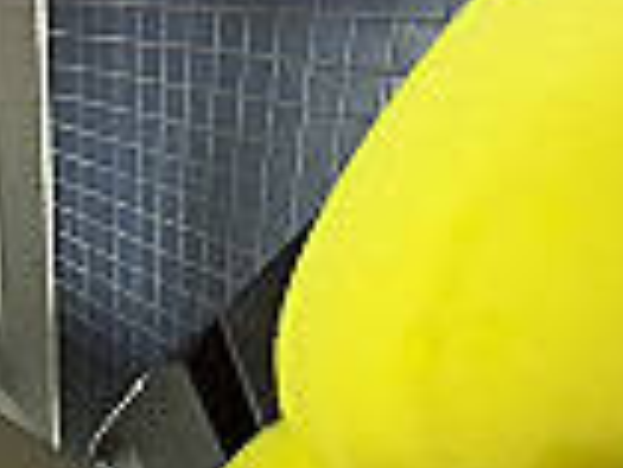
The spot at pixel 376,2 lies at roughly 552 millimetres from the camera.
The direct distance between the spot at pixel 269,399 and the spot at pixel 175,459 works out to 105 millimetres.
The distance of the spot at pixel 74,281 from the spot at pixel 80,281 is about 26 millimetres.
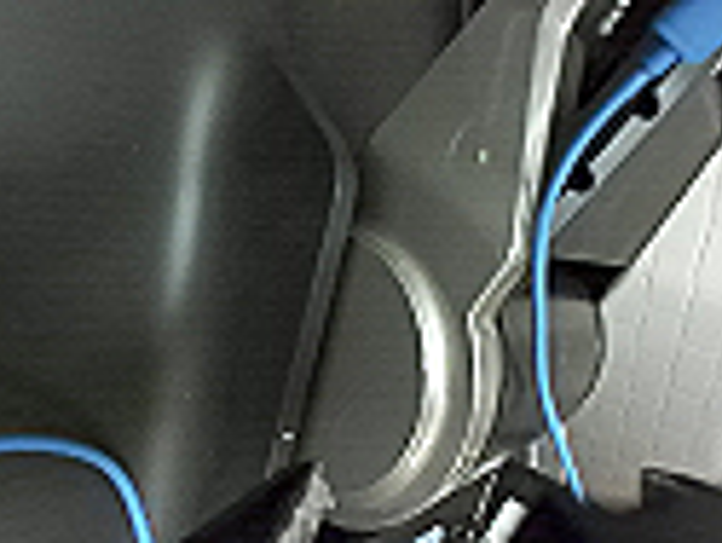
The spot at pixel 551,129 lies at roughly 170 millimetres from the camera.
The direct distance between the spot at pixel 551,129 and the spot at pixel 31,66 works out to 155 millimetres.
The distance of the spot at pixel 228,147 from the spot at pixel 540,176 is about 108 millimetres.
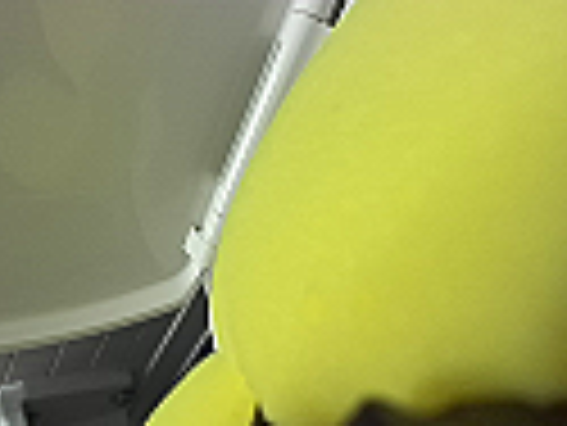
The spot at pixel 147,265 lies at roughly 277 millimetres from the camera.
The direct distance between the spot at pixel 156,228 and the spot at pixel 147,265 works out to 29 millimetres.
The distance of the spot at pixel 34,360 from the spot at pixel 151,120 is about 690 millimetres.
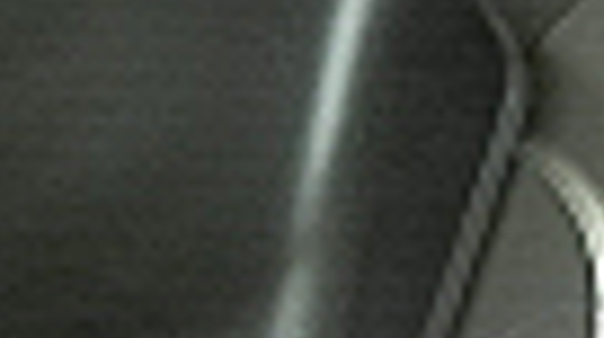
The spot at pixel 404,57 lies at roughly 235 millimetres from the camera.
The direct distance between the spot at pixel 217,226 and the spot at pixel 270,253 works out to 21 millimetres.
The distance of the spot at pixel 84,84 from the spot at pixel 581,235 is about 134 millimetres.
